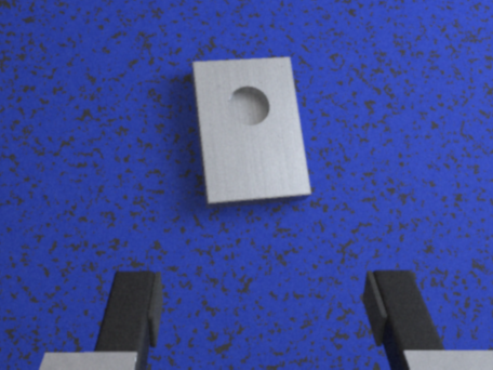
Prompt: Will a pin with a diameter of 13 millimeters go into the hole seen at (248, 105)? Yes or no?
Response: yes

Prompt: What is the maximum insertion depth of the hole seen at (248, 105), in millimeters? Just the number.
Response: 7

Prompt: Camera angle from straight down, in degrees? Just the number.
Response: 17

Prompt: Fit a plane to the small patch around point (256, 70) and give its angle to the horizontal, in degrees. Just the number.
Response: 0

